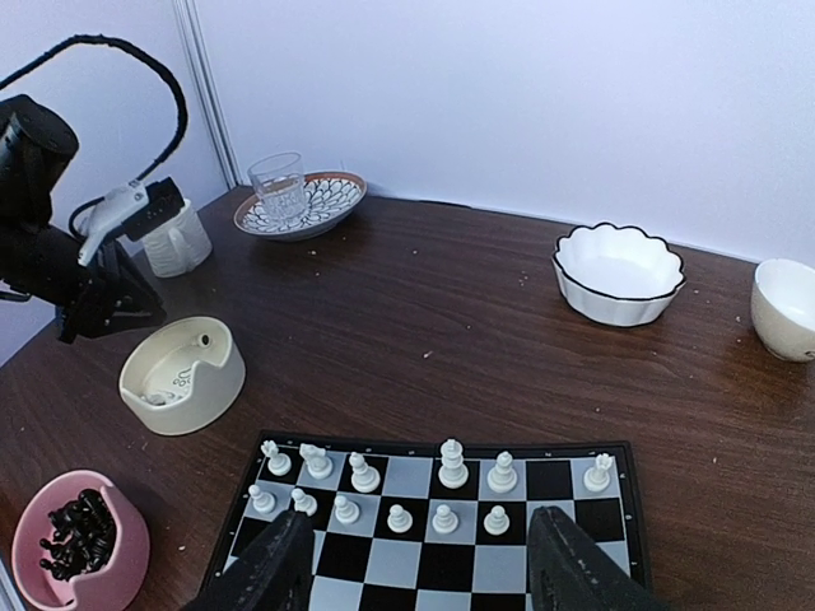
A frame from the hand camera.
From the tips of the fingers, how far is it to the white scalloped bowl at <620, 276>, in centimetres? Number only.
41.9

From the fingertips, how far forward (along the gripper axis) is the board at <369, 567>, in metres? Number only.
0.083

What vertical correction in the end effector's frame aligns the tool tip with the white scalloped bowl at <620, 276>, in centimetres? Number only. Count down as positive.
6.2

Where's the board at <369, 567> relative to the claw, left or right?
left

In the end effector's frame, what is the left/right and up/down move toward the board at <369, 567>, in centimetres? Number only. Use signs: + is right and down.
(-2.9, 15.4)

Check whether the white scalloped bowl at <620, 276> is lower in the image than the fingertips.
no

